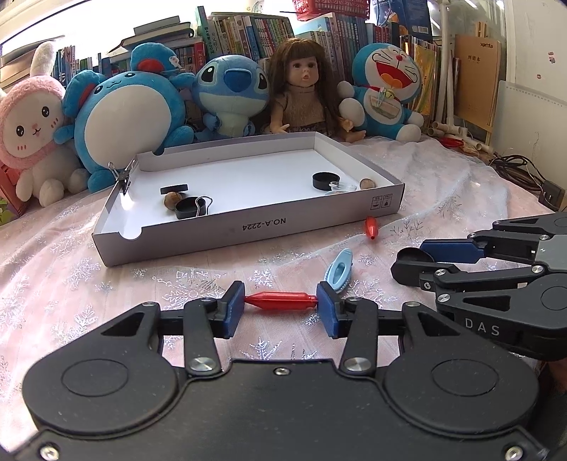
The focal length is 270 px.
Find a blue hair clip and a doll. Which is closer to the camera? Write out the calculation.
Blue hair clip: at (337, 276), depth ≈ 18.2 cm
Doll: at (304, 96), depth ≈ 46.9 cm
Comparison: 18.2 < 46.9
Closer to the camera: blue hair clip
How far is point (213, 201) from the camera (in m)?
0.286
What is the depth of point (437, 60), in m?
0.564
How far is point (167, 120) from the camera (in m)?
0.368
